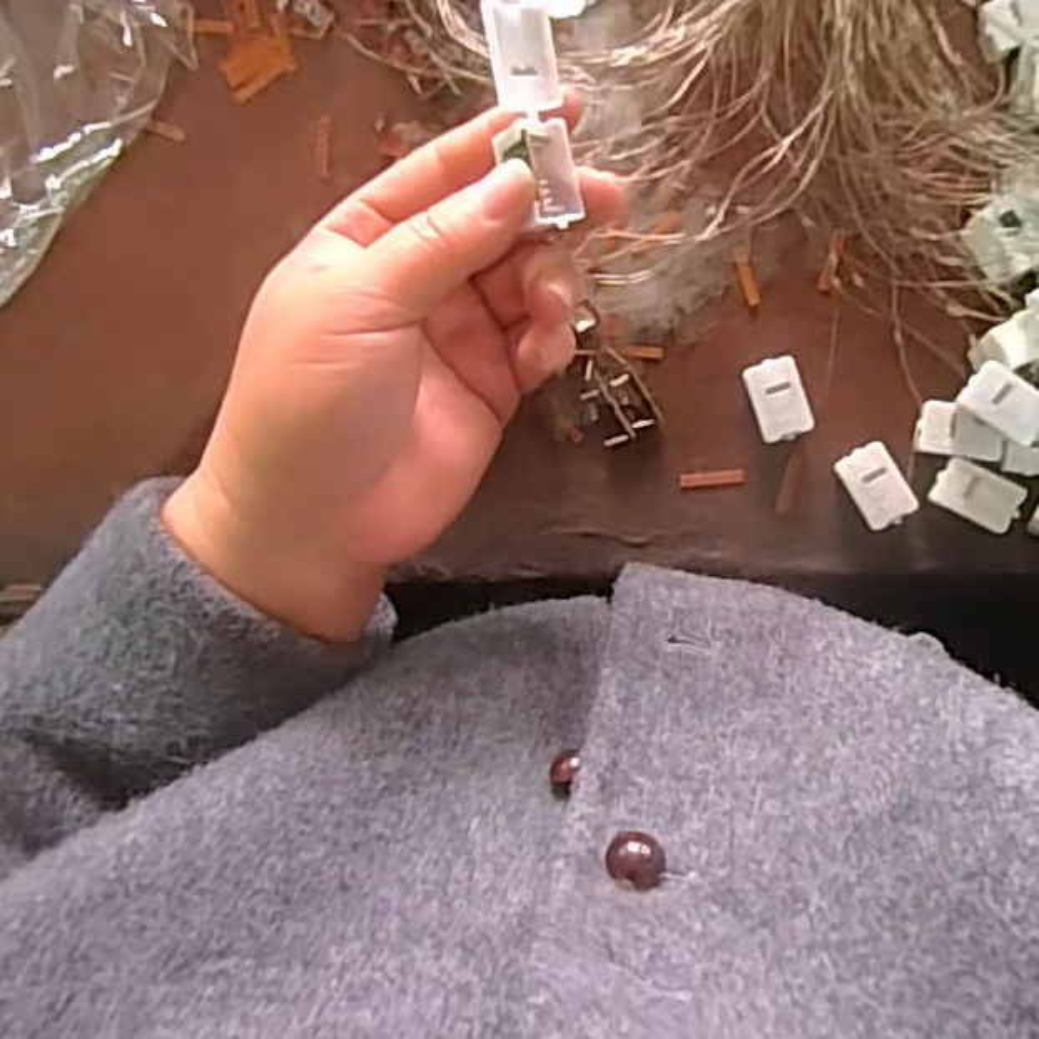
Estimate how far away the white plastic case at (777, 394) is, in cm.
33.4
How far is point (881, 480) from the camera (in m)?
0.325
